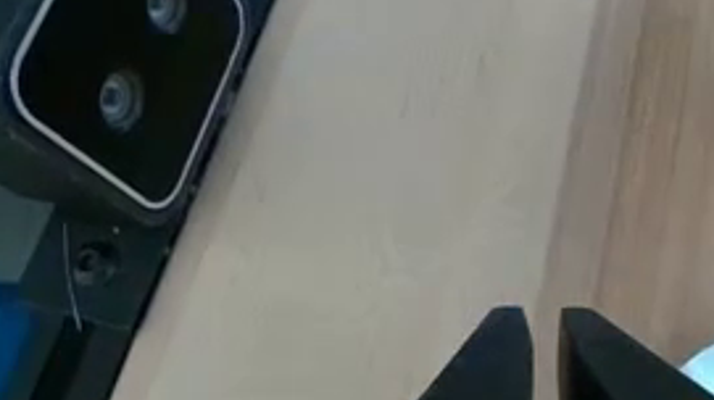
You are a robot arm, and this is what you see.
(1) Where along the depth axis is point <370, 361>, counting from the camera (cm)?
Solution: 14.5 centimeters
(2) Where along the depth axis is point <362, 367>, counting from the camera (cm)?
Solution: 14.5 centimeters
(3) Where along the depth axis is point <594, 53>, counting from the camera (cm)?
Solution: 15.7 centimeters
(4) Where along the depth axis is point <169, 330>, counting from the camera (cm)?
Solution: 15.6 centimeters
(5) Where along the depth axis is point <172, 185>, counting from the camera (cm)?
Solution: 15.1 centimeters
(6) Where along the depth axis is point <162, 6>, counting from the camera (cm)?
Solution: 14.1 centimeters
